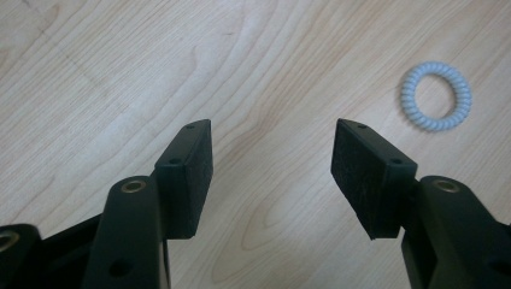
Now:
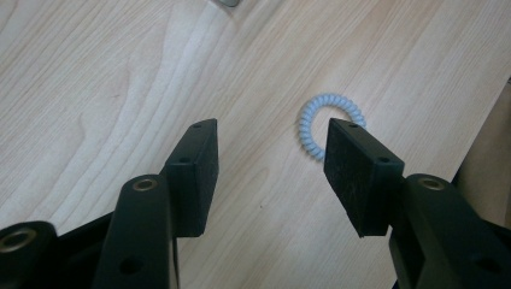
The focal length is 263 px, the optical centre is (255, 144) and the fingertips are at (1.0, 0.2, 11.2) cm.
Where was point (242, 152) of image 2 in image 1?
[342, 106]
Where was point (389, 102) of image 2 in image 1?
[495, 81]
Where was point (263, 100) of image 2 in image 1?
[368, 60]
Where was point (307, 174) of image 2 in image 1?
[403, 138]
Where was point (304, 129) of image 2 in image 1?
[408, 92]
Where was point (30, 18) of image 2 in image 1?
out of view
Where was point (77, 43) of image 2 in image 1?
out of view
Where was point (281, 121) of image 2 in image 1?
[384, 81]
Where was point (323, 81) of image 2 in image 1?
[431, 50]
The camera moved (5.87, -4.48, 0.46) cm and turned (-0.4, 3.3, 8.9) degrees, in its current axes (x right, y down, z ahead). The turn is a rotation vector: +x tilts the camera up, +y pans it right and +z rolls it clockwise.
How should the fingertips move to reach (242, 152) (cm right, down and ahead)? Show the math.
Match in image 1: (342, 106)
Lens distortion: small
Corrected for the turn = (342, 106) rotated by (0.4, -3.3, -8.9) degrees = (319, 93)
Disparity in x = 319 - 242 = 77 px
Pixels from centre = 319 - 255 = 64 px
Depth = (focal length * move right - pixels from centre * move ahead) / disparity = (263 * 5.87 - 64 * 0.46) / 77 = (1543.81 - 29.44) / 77 = 1514.37 / 77 = 19.7 cm
Right of the camera = (x - centre x) * depth / focal length = (242 - 255) * 19.7 / 263 = -1.0 cm
Down from the camera = (y - centre y) * depth / focal length = (152 - 144) * 19.7 / 263 = 0.6 cm
From the fingertips = (right, down, depth) - fingertips = (-1.0, 0.6, 19.7) - (1.0, 0.2, 11.2) = (-2.0, 0.4, 8.5) cm
Would the fingertips close on that exact spot? no
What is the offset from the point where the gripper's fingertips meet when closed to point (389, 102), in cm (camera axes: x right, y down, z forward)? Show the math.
Match in image 1: (495, 81)
Lens distortion: small
Corrected for the turn = (495, 81) rotated by (0.4, -3.3, -8.9) degrees = (457, 48)
Disparity in x = 457 - 389 = 68 px
Pixels from centre = 457 - 255 = 202 px
Depth = (focal length * move right - pixels from centre * move ahead) / disparity = (263 * 5.87 - 202 * 0.46) / 68 = (1543.81 - 92.92) / 68 = 1450.89 / 68 = 21.3 cm
Right of the camera = (x - centre x) * depth / focal length = (389 - 255) * 21.3 / 263 = 10.9 cm
Down from the camera = (y - centre y) * depth / focal length = (102 - 144) * 21.3 / 263 = -3.4 cm
From the fingertips = (right, down, depth) - fingertips = (10.9, -3.4, 21.3) - (1.0, 0.2, 11.2) = (9.9, -3.6, 10.1) cm
Would the fingertips close on that exact spot? no
